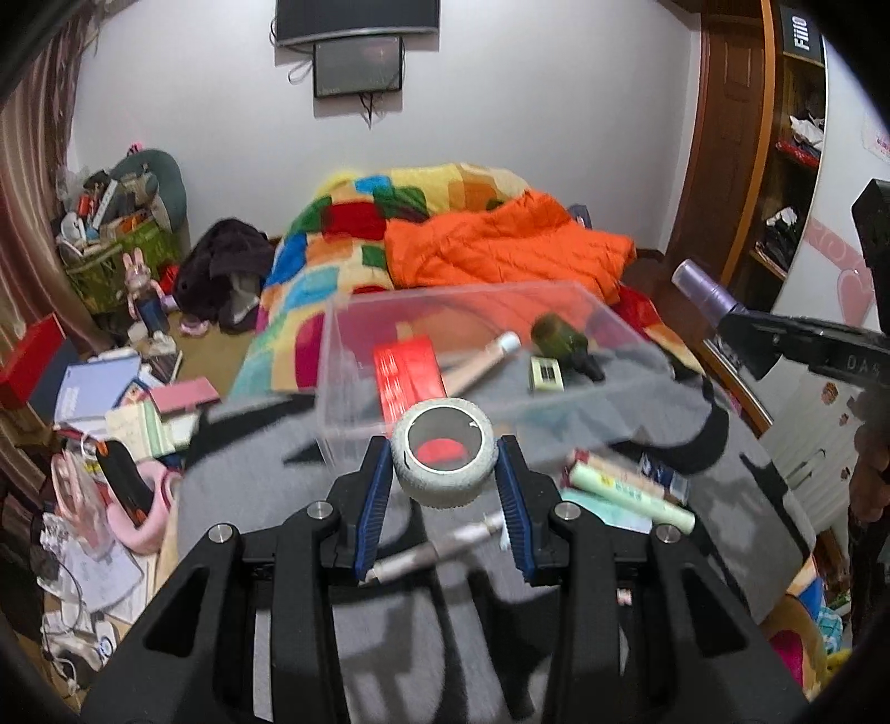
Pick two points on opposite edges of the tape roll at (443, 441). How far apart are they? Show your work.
Physical span ≈ 4.1 cm
Opposite edges: (439, 399), (450, 507)
Apparent span = √((450 − 439)² + (507 − 399)²) = 109 px
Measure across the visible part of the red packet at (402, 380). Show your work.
Physical span ≈ 5.4 cm
Opposite edges: (377, 386), (439, 372)
Apparent span = √((439 − 377)² + (386 − 372)²) = 64 px
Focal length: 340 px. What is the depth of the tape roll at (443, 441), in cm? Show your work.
Depth = focal length × physical span ÷ apparent span = 340 × 4.1 ÷ 109 = 12.8 cm
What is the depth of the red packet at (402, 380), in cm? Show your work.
Depth = focal length × physical span ÷ apparent span = 340 × 5.4 ÷ 64 = 28.7 cm
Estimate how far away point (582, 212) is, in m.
1.609
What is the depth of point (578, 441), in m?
0.244
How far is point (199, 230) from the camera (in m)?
1.383
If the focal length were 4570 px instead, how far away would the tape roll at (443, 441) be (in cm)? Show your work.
Depth = focal length × physical span ÷ apparent span = 4570 × 4.1 ÷ 109 = 171.9 cm
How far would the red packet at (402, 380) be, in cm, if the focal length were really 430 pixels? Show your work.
Depth = focal length × physical span ÷ apparent span = 430 × 5.4 ÷ 64 = 36.3 cm
